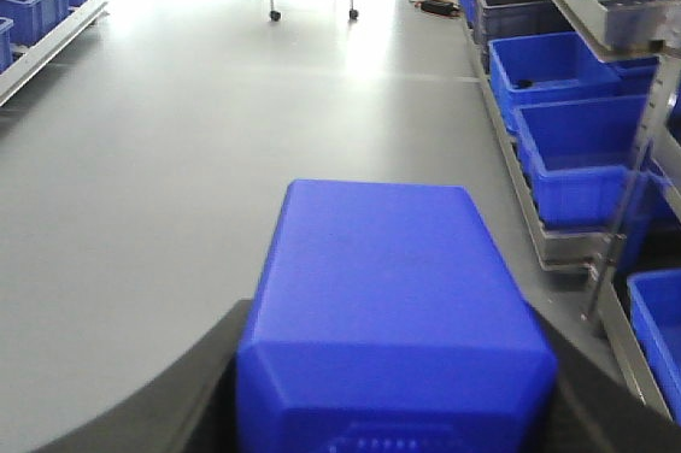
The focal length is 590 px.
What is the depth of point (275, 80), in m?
2.589
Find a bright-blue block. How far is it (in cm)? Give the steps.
Position in the image: (394, 356)
Edges: (241, 342), (545, 342)
Apparent size = 545 - 241 = 304 px
Physical size: about 4.5 cm
Distance from the camera = focal length * physical size / apparent size = 590 * 4.5 / 304 = 8.7 cm
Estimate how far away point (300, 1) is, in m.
3.475
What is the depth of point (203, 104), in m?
2.375
